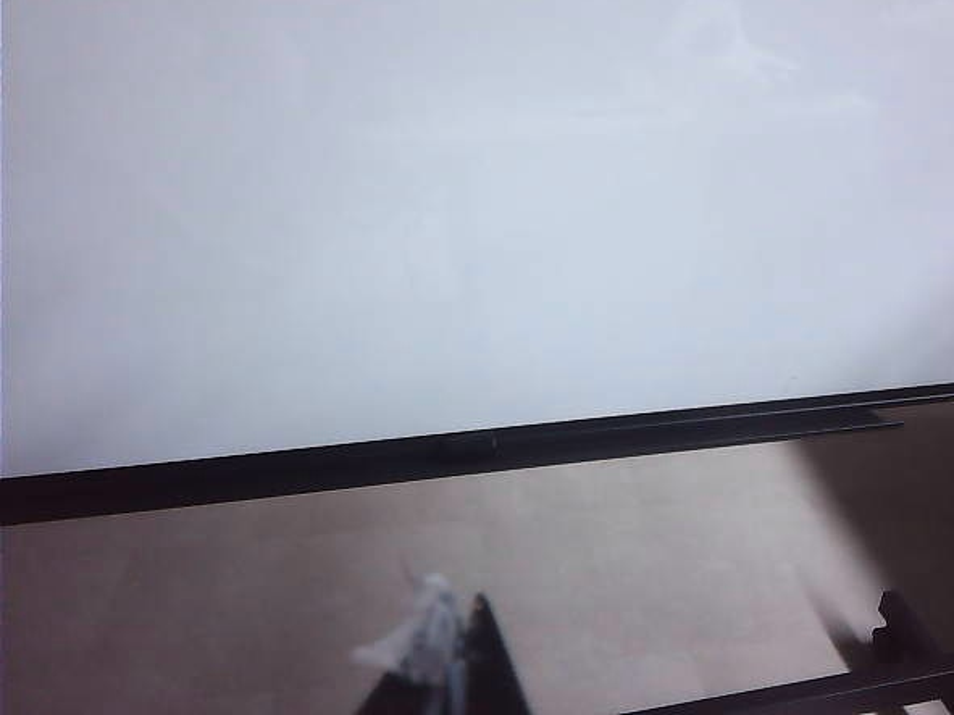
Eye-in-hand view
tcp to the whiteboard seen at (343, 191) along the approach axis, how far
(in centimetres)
30.2 centimetres ahead.

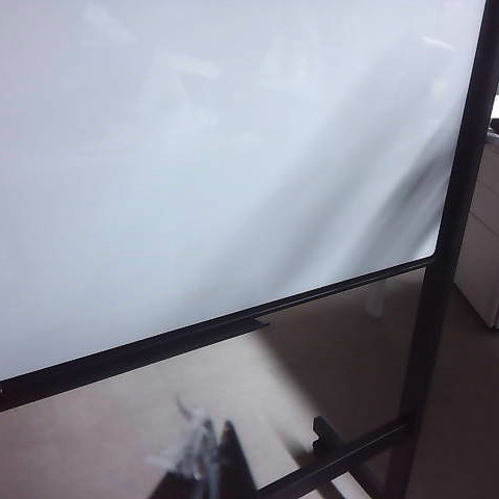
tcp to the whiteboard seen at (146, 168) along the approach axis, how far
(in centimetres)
34.5 centimetres ahead.

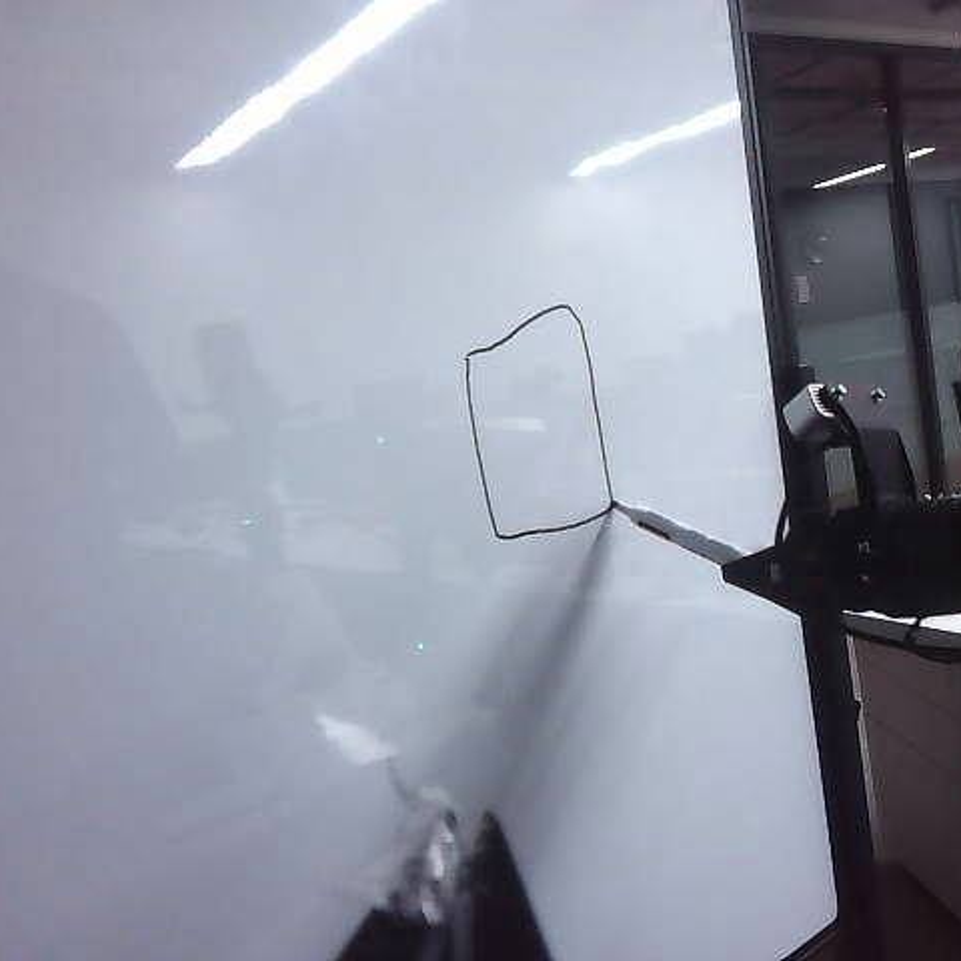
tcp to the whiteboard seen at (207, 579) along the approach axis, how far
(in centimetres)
30.0 centimetres ahead.

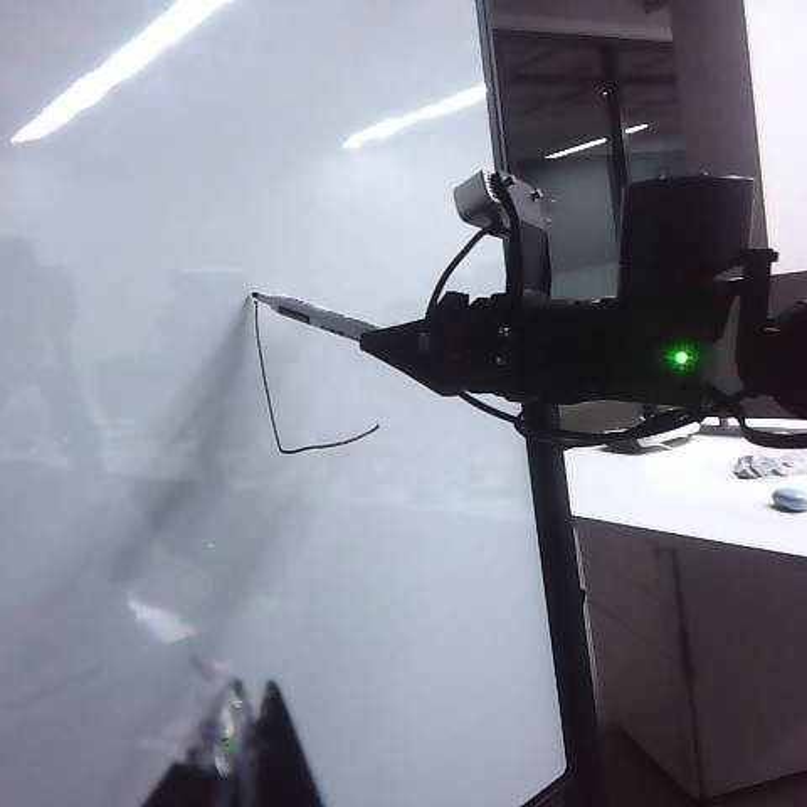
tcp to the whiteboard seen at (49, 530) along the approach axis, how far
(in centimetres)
29.3 centimetres ahead.

